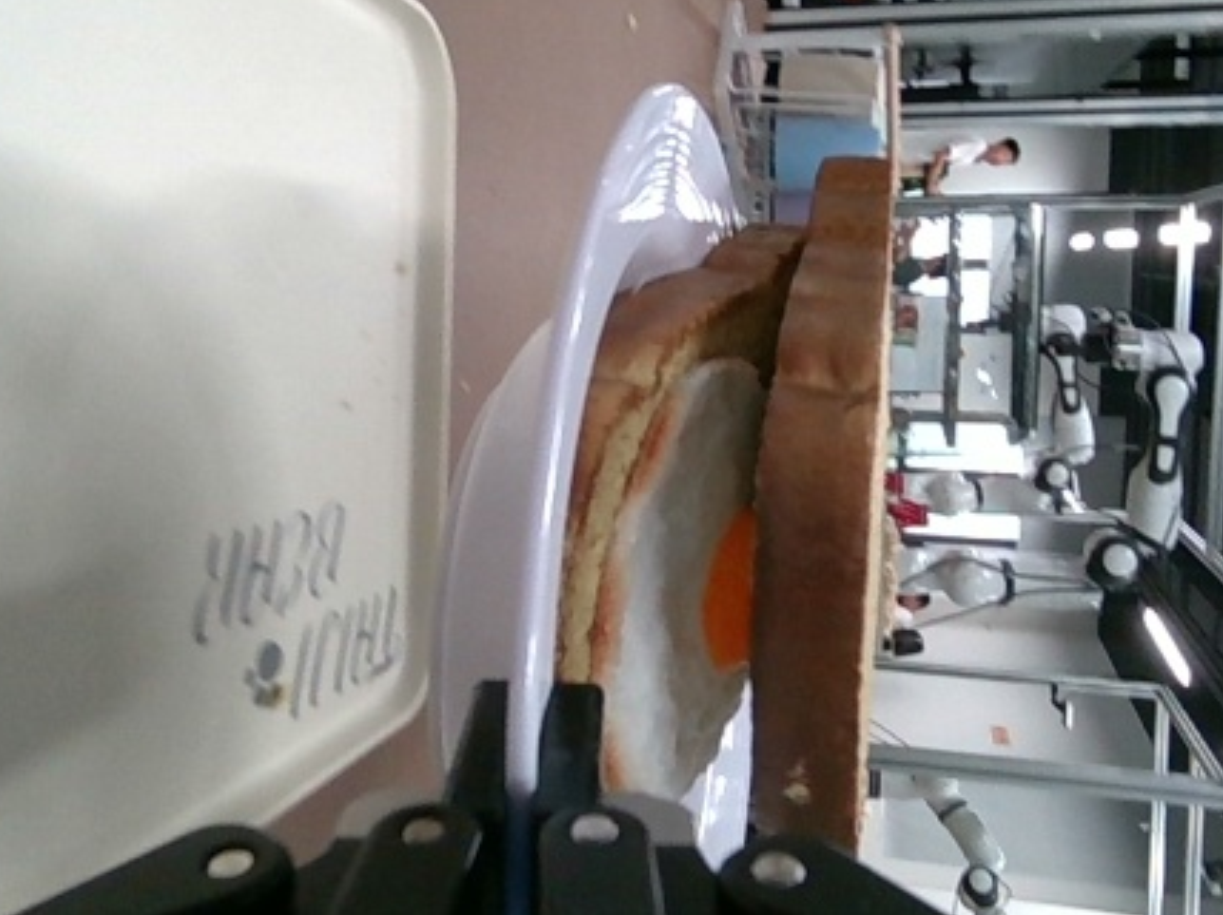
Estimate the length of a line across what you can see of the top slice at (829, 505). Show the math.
Physical size ≈ 2.3 cm
Edge pixels: (753, 504), (882, 506)
Apparent size = sqrt((882 - 753)^2 + (506 - 504)^2) = 129 px
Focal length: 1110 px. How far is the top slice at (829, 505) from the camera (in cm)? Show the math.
Depth = focal length * physical size / apparent size = 1110 * 2.3 / 129 = 19.8 cm
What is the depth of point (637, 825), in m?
0.121
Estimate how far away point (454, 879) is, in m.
0.110
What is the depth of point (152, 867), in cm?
11.0
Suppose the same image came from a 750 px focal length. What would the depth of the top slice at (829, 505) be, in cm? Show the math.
Depth = focal length * physical size / apparent size = 750 * 2.3 / 129 = 13.4 cm
